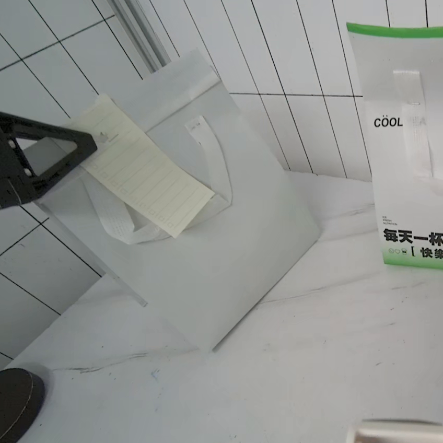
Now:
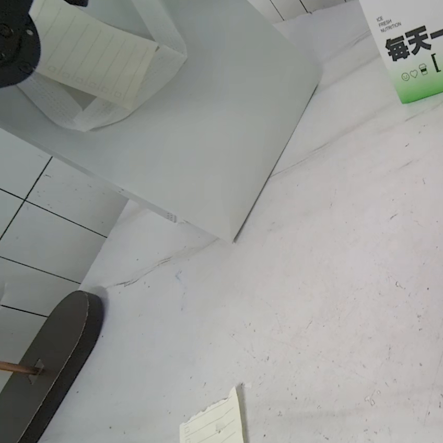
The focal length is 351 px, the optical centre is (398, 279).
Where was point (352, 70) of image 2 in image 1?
[350, 234]
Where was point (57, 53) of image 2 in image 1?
[140, 187]
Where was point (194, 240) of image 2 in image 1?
[177, 341]
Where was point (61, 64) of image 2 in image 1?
[140, 196]
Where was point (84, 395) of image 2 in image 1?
out of view
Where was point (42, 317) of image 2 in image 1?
out of view
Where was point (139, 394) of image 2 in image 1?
out of view
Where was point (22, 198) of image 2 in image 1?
out of view
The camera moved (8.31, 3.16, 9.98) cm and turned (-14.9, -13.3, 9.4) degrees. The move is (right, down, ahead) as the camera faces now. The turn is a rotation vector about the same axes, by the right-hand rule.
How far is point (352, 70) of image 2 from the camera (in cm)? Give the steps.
In image 1: (350, 234)
Lens distortion: small, but non-square pixels can throw off triangulation
Depth ≈ 42.2 cm
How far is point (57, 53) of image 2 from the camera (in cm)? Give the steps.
In image 1: (140, 187)
Lens distortion: small, but non-square pixels can throw off triangulation
Depth ≈ 30.5 cm
